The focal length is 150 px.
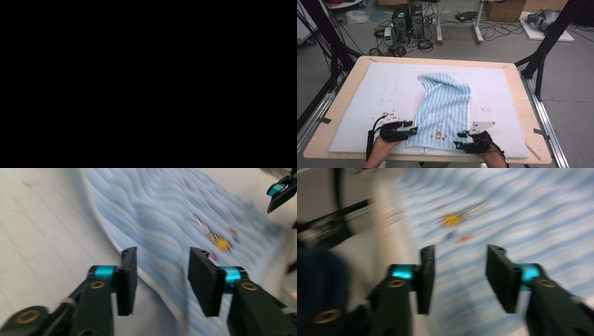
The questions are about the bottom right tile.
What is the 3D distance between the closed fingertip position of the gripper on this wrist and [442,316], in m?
0.05

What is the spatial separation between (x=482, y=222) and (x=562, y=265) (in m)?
0.09

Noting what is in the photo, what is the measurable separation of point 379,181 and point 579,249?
0.29 metres

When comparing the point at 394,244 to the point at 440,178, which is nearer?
the point at 394,244

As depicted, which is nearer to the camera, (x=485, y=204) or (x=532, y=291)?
(x=532, y=291)

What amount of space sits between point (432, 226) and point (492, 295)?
4.02 inches

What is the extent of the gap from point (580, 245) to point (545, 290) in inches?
4.68

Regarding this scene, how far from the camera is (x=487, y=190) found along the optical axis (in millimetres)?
204

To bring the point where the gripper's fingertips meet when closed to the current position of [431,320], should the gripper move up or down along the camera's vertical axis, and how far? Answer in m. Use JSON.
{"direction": "down", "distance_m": 0.052}

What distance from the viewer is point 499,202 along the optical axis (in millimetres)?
188

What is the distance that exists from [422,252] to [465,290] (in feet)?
0.21

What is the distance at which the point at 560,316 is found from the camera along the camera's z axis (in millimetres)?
49

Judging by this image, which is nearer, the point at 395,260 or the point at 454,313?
the point at 454,313

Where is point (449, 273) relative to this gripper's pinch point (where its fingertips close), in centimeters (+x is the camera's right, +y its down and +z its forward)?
(-0.5, 1.4, 3.5)

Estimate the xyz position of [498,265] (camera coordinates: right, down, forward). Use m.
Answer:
(0.029, 0.007, 0.083)

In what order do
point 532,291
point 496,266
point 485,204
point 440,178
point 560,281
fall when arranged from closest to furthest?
point 532,291 → point 496,266 → point 560,281 → point 485,204 → point 440,178

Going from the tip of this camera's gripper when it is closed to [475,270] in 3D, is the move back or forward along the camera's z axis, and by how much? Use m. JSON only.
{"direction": "forward", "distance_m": 0.033}

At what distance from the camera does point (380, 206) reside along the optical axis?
22.0 cm

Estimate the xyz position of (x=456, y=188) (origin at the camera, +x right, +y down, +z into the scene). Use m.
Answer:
(0.016, -0.090, 0.216)

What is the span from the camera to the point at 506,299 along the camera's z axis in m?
0.07

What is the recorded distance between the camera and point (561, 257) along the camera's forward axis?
13.8 cm

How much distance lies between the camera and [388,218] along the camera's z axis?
20.4cm

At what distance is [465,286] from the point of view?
13.9 centimetres

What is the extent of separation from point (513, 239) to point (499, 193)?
0.254 feet

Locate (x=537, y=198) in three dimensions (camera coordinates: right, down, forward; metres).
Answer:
(0.111, -0.064, 0.181)

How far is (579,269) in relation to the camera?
0.13m

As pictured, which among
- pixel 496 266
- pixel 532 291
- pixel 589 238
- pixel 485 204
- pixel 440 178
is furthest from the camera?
pixel 440 178
